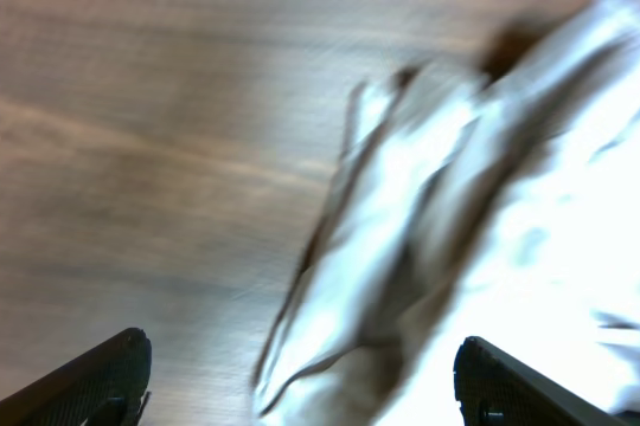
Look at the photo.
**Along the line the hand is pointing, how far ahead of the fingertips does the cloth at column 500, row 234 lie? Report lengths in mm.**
90mm or so.

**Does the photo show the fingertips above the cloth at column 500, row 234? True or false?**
False.

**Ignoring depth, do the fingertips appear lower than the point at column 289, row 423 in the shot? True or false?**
False.

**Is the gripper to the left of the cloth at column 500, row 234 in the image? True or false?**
true

